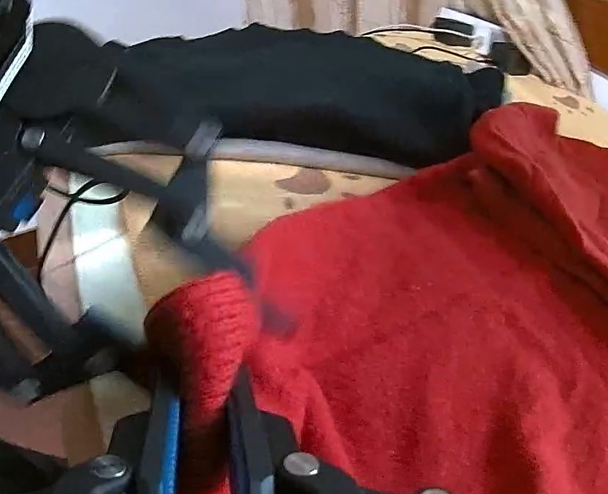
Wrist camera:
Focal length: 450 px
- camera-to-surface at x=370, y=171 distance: 34.2 cm
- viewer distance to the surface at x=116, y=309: 24.3 cm
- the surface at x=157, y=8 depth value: 103.1 cm
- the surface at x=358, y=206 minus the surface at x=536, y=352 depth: 8.5 cm
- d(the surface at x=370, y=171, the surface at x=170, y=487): 29.9 cm
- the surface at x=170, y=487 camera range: 7.1 cm
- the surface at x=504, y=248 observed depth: 27.3 cm
